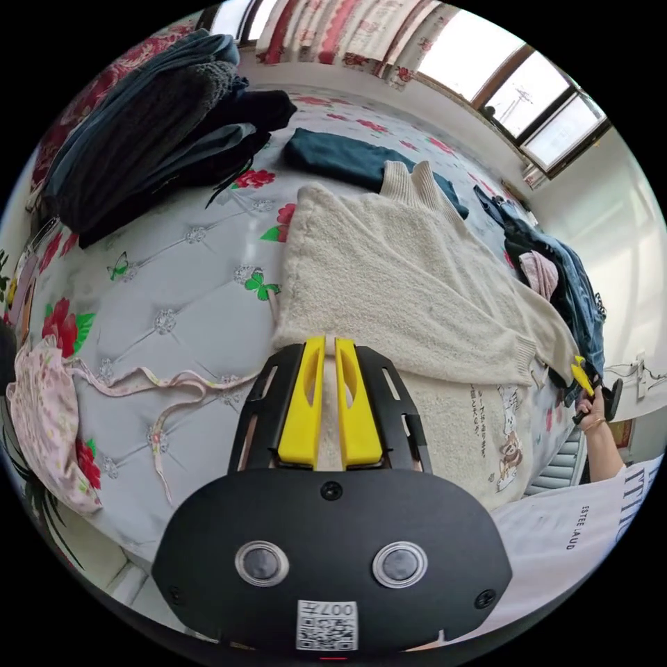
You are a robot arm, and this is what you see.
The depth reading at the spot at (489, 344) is 261mm.
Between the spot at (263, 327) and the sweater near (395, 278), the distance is 173mm.
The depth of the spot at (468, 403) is 231mm.
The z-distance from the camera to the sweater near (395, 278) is 240mm.
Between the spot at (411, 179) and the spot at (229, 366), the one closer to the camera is the spot at (229, 366).
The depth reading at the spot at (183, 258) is 194mm.
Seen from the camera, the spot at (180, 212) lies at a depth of 206mm.
